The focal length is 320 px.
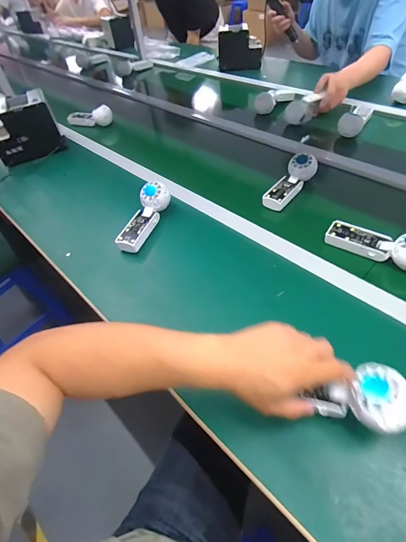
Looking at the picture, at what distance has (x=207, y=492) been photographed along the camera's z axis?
1.760 feet

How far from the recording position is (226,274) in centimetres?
59.6

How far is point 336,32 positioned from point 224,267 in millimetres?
1309

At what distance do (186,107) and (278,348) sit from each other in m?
1.94

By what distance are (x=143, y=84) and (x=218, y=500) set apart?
1.92 meters

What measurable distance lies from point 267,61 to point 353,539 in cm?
164.2

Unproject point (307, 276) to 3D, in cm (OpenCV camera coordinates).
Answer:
(18.5, 0.9, 56.0)

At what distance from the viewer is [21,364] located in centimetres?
32.9

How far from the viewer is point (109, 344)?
1.154 feet

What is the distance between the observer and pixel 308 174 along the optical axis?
2.321 ft

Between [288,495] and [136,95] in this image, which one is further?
[136,95]

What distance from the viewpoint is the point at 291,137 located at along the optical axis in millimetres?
973

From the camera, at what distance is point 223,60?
1.32 m

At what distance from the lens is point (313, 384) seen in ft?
1.10

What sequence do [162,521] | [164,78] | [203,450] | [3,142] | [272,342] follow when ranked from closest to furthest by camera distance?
[272,342], [162,521], [203,450], [3,142], [164,78]

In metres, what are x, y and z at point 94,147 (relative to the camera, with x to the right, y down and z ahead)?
(-0.342, -0.390, 0.979)

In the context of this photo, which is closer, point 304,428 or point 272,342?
point 272,342

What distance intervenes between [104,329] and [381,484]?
0.34m

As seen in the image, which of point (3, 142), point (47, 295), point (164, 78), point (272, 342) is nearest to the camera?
point (272, 342)

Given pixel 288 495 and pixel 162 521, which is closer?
pixel 288 495

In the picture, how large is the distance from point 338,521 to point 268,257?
37.0cm

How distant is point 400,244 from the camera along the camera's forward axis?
514mm

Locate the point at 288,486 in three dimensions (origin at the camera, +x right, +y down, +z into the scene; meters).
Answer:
(0.096, 0.239, 0.366)
